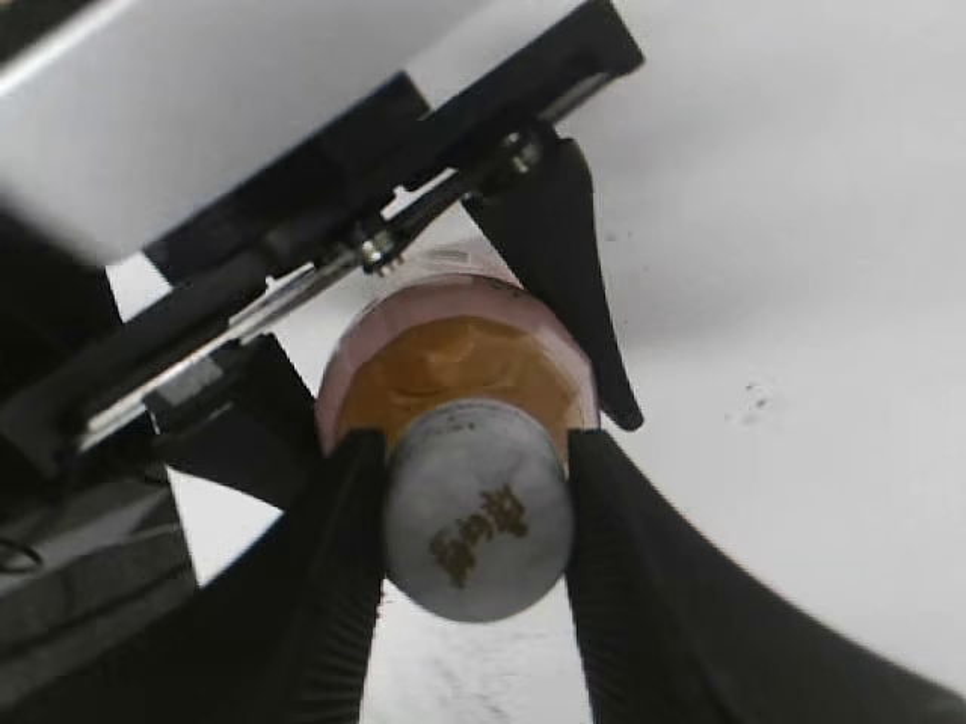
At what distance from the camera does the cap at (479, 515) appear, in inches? 4.1 inches
